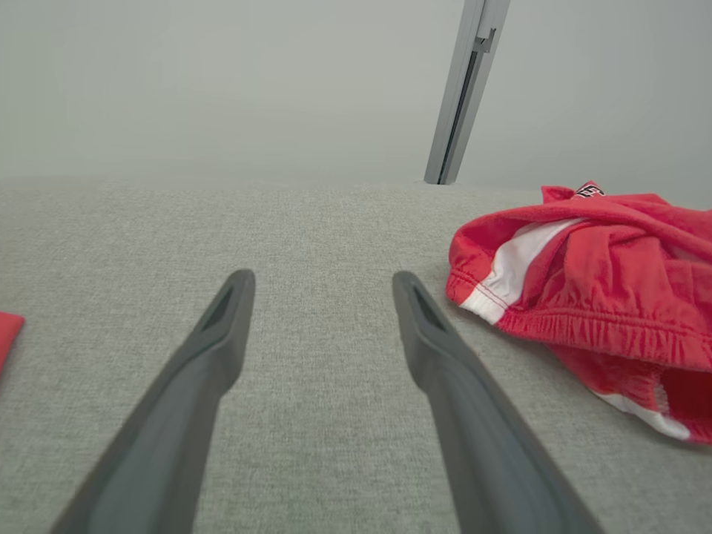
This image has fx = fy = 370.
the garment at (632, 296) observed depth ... 164 millimetres
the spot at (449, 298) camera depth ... 221 millimetres
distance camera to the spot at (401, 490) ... 145 millimetres
